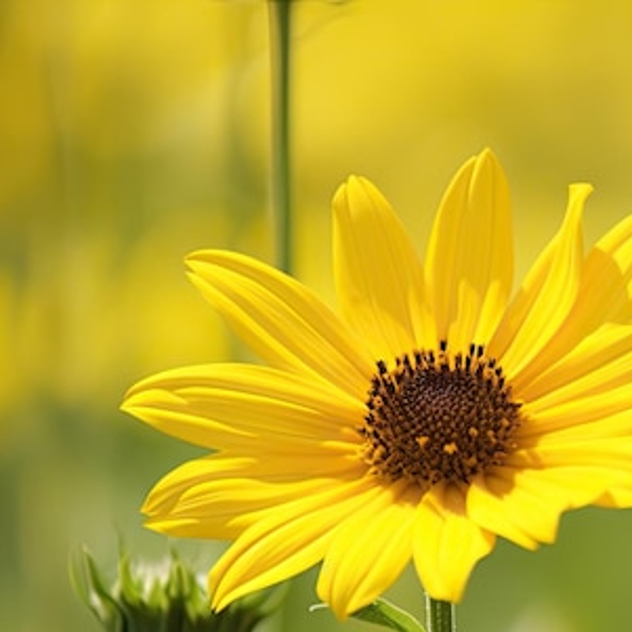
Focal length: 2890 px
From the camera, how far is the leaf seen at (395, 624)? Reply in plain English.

About 0.332 m from the camera.

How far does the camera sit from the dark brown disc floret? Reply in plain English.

Estimated at 0.365 m.

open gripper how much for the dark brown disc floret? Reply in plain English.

That'd be about 0.019 m.

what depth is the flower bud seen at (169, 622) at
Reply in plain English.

I'd say 0.353 m.

